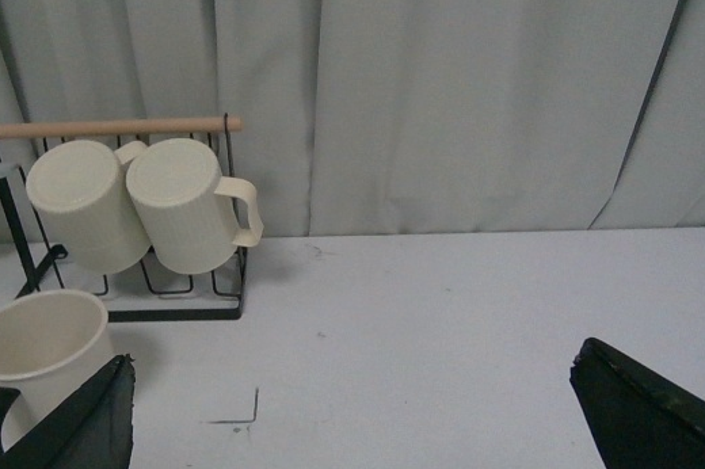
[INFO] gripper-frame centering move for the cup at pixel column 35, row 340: left: 203 millimeters; down: 207 millimeters
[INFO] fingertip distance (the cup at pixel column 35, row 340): 378 millimeters
